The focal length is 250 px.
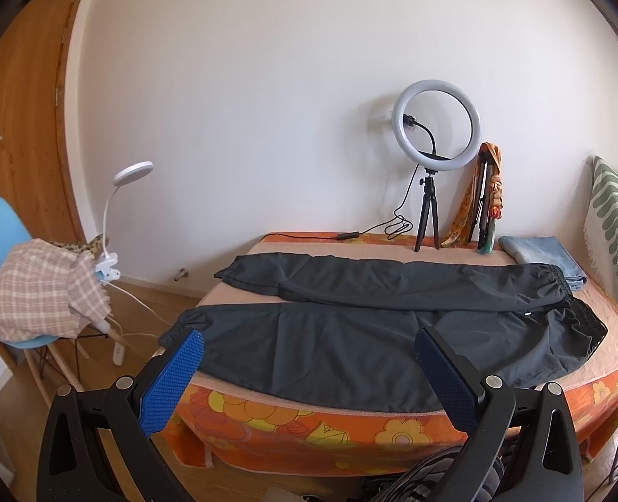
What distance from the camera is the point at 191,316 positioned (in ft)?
1.46

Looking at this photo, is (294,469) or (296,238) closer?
(294,469)

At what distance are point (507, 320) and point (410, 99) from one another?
0.57 meters

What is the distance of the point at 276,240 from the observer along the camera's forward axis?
80.0 centimetres

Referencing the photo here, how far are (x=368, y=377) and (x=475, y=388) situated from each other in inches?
11.42

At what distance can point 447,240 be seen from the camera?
673mm

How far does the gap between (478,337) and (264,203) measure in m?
0.74

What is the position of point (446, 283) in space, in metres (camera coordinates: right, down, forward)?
(0.306, 0.072, 0.497)

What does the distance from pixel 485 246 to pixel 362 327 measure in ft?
1.62

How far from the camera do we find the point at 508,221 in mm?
651

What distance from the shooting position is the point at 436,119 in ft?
1.96

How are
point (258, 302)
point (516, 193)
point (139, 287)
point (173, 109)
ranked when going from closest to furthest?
point (258, 302), point (516, 193), point (173, 109), point (139, 287)

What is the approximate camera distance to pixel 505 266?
1.712 feet

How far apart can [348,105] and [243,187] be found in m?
0.45

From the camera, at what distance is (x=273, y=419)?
0.27 meters

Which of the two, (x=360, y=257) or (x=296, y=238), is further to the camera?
(x=296, y=238)

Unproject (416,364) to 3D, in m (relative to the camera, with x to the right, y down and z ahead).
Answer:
(0.160, 0.168, 0.322)

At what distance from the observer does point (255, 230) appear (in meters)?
0.90

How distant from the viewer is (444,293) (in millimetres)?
455

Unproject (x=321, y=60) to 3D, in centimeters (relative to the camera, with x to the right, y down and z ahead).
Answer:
(3.7, -57.5, 59.7)

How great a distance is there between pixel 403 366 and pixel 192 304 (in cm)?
102.1

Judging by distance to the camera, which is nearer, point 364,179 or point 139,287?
point 364,179

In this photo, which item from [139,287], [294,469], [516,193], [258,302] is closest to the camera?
[294,469]
